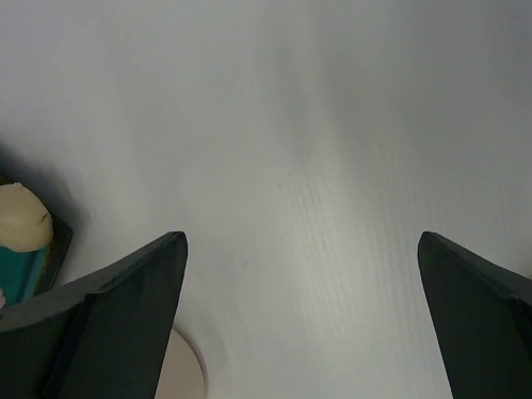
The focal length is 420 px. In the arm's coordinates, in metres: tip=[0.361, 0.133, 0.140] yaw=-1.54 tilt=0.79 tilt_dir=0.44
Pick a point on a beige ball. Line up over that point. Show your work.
Beige ball: at (16, 220)
Where the gripper would land: (377, 187)
Offset right in the picture ≈ -0.282 m
Offset up in the picture ≈ -0.035 m
Picture right, in the arm's axes = (cos(yaw), sin(yaw)) = (cos(-1.54), sin(-1.54)) = (0.031, -1.000)
Picture up, in the arm's axes = (-sin(yaw), cos(yaw)) = (1.000, 0.031)
Move = offset right × picture right + offset up × picture up = -0.282 × (0.031, -1.000) + (-0.035) × (1.000, 0.031) = (-0.044, 0.281) m
Target = tip + move = (0.361, 0.133) + (-0.044, 0.281) = (0.317, 0.414) m
Length of the move = √((-0.044)² + 0.281²) = 0.284 m
Lined up before moving (within 0.02 m)? 0.284 ≥ 0.02, so no
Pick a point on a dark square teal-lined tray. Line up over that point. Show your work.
Dark square teal-lined tray: at (26, 274)
Where the gripper would land: (377, 187)
Offset right in the picture ≈ -0.329 m
Offset up in the picture ≈ -0.099 m
Picture right, in the arm's axes = (cos(yaw), sin(yaw)) = (cos(-1.54), sin(-1.54)) = (0.031, -1.000)
Picture up, in the arm's axes = (-sin(yaw), cos(yaw)) = (1.000, 0.031)
Move = offset right × picture right + offset up × picture up = -0.329 × (0.031, -1.000) + (-0.099) × (1.000, 0.031) = (-0.109, 0.326) m
Target = tip + move = (0.361, 0.133) + (-0.109, 0.326) = (0.252, 0.459) m
Length of the move = √((-0.109)² + 0.326²) = 0.344 m
Lined up before moving (within 0.02 m)? 0.344 ≥ 0.02, so no
